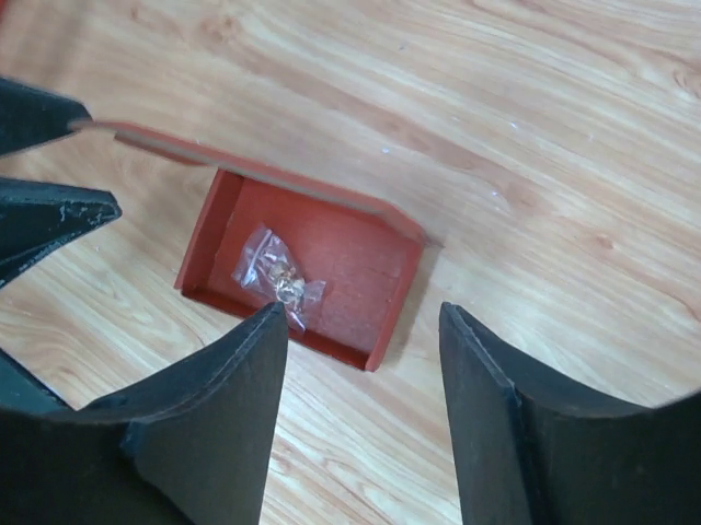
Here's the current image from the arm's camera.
> Estimate the camera's range to the spot at pixel (x=174, y=350).
A. 11cm
B. 7cm
C. 19cm
D. 31cm
D
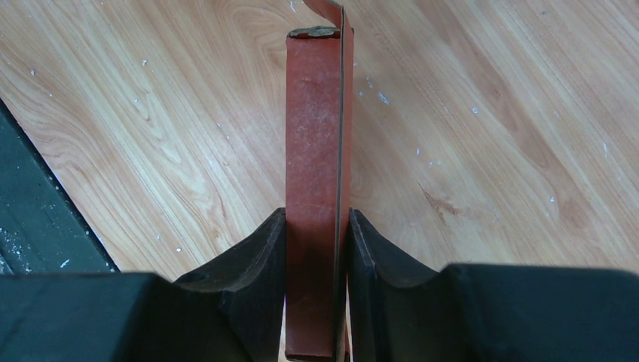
> Estimate the camera's range to the spot at pixel (x=401, y=103).
A. 11cm
B. 19cm
B
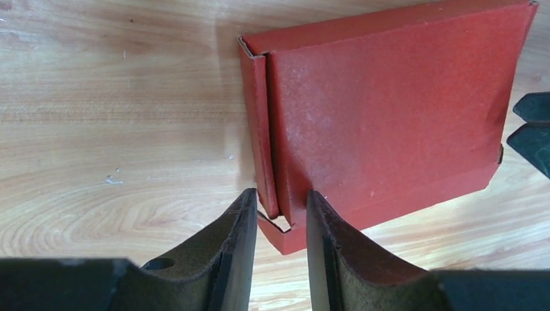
> Estimate the camera's range to the spot at pixel (x=194, y=97).
A. 7cm
B. 14cm
C. 10cm
B
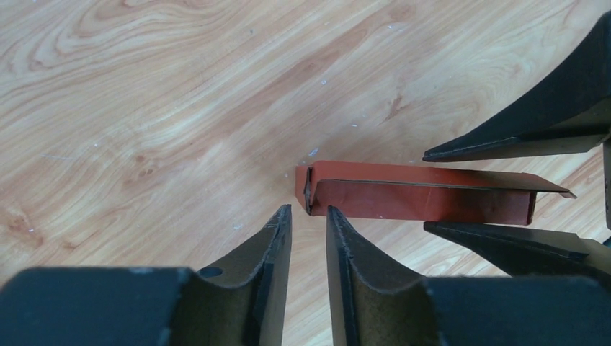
> Estimate the camera's range to the spot at pixel (x=145, y=50).
A. 92cm
B. 22cm
C. 45cm
D. 188cm
B
